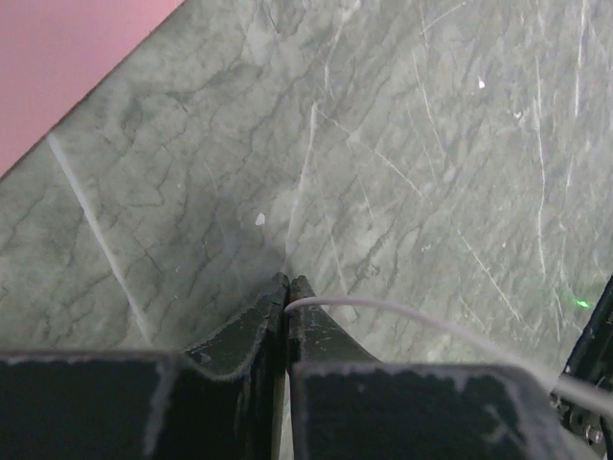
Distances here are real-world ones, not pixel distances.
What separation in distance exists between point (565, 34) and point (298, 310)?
0.790ft

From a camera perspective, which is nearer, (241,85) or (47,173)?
(47,173)

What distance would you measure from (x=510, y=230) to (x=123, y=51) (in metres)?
0.21

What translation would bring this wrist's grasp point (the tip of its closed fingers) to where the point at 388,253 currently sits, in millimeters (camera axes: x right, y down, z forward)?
(42, -8, 32)

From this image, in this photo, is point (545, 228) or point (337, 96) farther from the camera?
point (545, 228)

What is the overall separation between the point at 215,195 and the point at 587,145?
25.6 centimetres

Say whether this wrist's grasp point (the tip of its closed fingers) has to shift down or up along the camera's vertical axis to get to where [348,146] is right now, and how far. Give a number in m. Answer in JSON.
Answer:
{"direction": "up", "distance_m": 0.051}

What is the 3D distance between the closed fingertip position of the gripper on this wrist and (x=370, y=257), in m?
0.04

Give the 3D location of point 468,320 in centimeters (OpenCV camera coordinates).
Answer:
(8.7, 4.9, 22.1)

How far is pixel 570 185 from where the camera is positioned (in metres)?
0.26

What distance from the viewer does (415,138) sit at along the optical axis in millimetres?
181

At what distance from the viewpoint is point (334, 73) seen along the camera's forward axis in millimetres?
154

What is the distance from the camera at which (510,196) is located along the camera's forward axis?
0.23 m

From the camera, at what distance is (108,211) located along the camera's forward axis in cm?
11.8

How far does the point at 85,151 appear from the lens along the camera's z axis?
113 millimetres

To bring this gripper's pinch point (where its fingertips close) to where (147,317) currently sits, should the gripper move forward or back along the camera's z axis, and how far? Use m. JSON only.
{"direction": "back", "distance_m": 0.021}

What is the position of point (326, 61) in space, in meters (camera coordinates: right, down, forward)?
(0.007, -0.061, 0.151)

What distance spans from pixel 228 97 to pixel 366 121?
0.06 metres

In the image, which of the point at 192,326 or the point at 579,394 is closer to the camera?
the point at 192,326

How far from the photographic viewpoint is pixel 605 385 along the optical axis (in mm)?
315

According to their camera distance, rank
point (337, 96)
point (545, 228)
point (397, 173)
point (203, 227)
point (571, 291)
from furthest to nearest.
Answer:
point (571, 291) > point (545, 228) > point (397, 173) > point (337, 96) > point (203, 227)

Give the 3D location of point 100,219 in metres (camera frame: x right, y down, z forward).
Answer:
(-0.059, -0.003, 0.117)

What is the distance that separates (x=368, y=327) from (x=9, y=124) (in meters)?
0.14

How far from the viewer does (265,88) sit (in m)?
0.14

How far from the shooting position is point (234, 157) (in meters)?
0.14

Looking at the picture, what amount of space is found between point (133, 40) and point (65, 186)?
0.145ft

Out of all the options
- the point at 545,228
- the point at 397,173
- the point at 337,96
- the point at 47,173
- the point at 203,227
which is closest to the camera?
the point at 47,173
